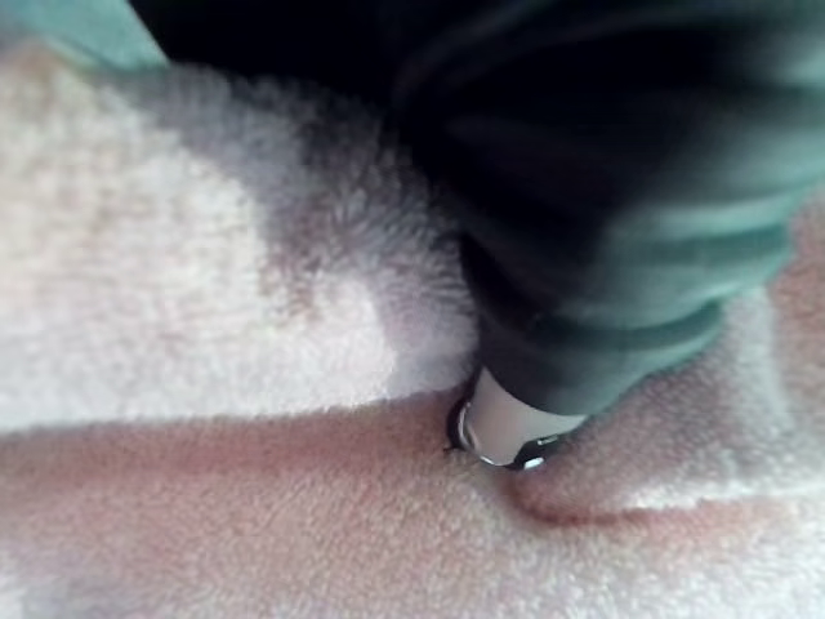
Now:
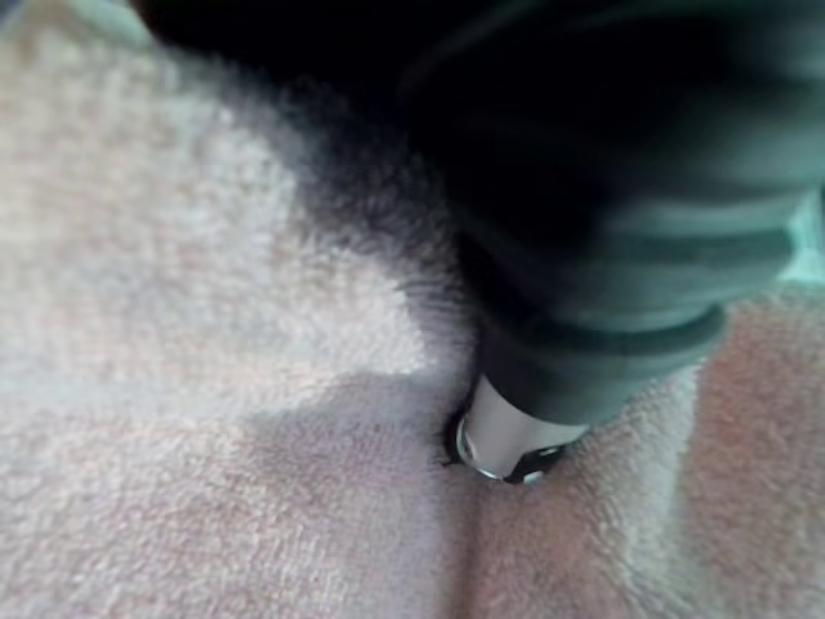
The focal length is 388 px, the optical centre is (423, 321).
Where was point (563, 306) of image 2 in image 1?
on the gripper
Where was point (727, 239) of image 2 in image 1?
on the gripper
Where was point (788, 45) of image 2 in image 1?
on the gripper
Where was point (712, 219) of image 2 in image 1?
on the gripper
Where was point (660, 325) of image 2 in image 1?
moved
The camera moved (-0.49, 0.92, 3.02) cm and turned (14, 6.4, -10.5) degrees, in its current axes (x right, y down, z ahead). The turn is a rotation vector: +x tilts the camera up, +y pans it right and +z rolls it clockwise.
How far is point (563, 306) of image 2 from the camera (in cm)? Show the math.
Match in image 1: it moves with the camera, so can't triangulate
Depth ≈ 7.3 cm
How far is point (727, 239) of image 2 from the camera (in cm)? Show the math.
Match in image 1: it moves with the camera, so can't triangulate
Depth ≈ 6.1 cm
